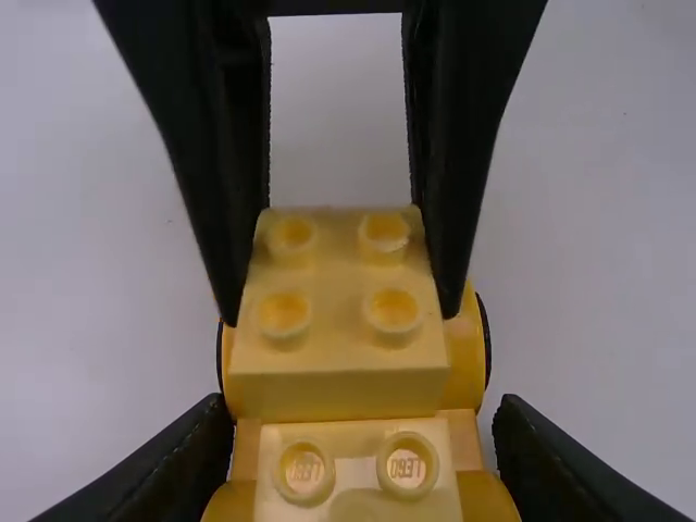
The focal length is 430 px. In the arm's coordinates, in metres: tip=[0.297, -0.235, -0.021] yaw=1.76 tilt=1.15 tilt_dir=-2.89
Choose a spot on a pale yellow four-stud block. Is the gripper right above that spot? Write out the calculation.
Pale yellow four-stud block: at (339, 352)
Where the gripper would land: (359, 419)
Error right in the picture: about 0.002 m
Error up in the picture: about -0.001 m
Picture right, in the arm's axes = (cos(yaw), sin(yaw)) = (cos(1.76), sin(1.76)) = (-0.188, 0.982)
Picture up, in the arm's axes = (-sin(yaw), cos(yaw)) = (-0.982, -0.188)
Move = error right * picture right + error up * picture up = 0.002 * (-0.188, 0.982) + (-0.001) * (-0.982, -0.188) = (0.001, 0.002) m
New position = tip + move = (0.297, -0.235) + (0.001, 0.002) = (0.298, -0.233) m
Distance to move = sqrt(0.001^2 + 0.002^2) = 0.002 m
Lined up (within 0.02 m)? 0.002 < 0.02, so yes
